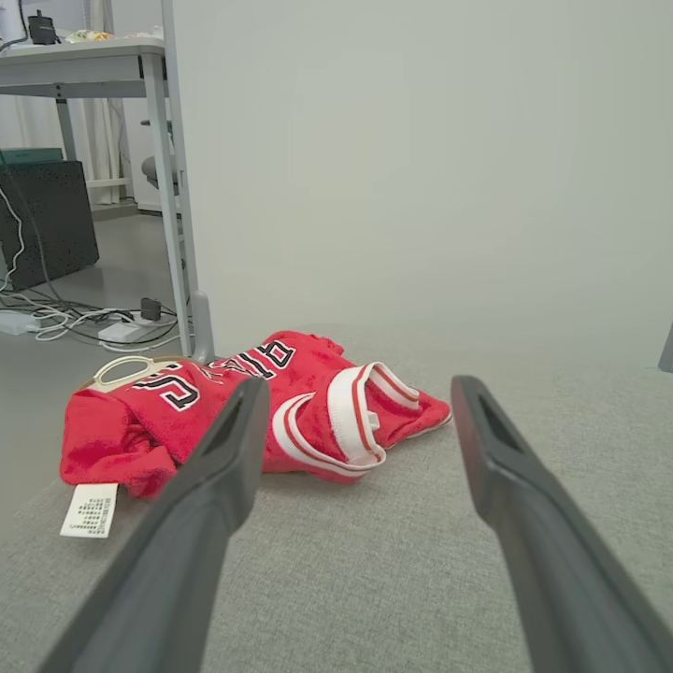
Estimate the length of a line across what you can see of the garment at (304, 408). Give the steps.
True size ≈ 25.2 cm
Endpoints: (65, 425), (434, 399)
Size in the image = √((434 − 65)² + (425 − 399)²) = 370 px
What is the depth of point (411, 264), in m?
0.899
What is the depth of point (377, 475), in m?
0.314
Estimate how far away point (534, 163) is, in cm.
76.4
